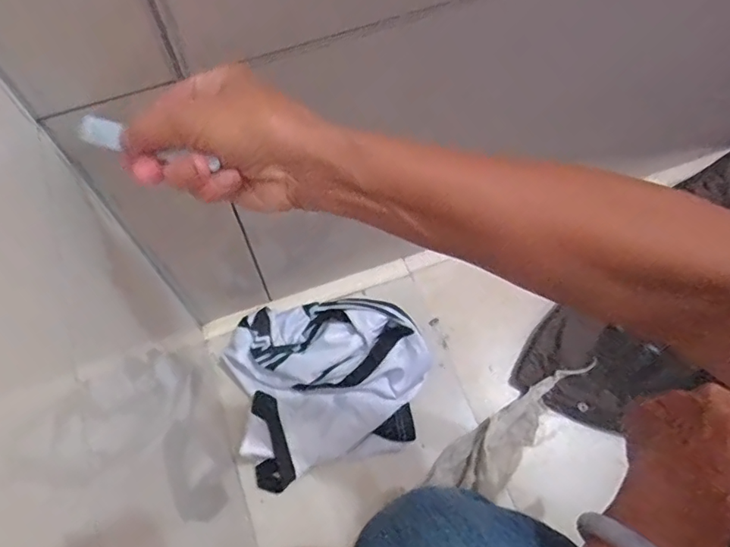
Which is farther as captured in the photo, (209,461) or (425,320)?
(425,320)

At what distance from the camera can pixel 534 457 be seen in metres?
0.629

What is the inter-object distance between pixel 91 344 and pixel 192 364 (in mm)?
119

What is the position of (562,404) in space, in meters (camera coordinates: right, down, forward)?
(0.239, 0.159, 0.647)

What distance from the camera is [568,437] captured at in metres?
0.641

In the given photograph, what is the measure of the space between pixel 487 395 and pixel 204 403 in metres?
0.355

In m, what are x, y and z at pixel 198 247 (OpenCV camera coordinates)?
(-0.218, -0.034, 0.662)

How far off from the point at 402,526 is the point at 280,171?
0.222 meters

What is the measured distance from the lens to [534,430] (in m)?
0.636

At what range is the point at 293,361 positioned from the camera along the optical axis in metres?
0.609

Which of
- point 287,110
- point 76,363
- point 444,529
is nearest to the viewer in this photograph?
point 287,110

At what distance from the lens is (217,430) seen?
2.021 ft

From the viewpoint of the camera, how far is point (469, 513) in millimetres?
322

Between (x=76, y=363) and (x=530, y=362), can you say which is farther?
(x=530, y=362)

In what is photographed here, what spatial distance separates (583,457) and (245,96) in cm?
57.9

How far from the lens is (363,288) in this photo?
70.8 cm

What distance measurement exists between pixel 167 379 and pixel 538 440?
45.2 centimetres

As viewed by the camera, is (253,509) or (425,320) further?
(425,320)

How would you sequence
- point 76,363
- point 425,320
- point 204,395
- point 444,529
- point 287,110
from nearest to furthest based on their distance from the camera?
point 287,110, point 444,529, point 76,363, point 204,395, point 425,320

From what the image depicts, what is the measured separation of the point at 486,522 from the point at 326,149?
24.0cm

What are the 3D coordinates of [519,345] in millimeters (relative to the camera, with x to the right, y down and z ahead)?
(192, 90, 664)

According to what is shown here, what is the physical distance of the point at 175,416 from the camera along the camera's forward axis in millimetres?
599

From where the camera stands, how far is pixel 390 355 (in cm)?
61.3
